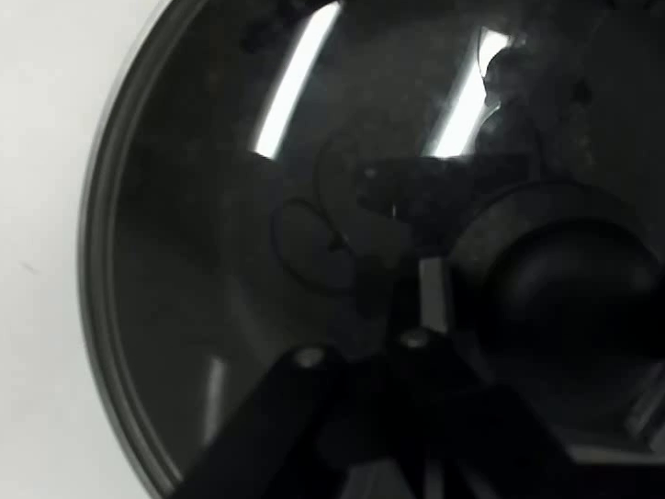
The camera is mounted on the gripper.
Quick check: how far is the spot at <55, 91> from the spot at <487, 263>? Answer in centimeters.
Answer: around 22.9cm
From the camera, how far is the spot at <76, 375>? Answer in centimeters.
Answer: around 33.2cm
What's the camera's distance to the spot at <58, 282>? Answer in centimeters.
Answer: around 32.5cm
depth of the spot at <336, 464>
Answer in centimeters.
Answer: around 11.7cm
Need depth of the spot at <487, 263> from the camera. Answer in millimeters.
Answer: around 158mm
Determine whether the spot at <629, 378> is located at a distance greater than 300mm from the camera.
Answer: no
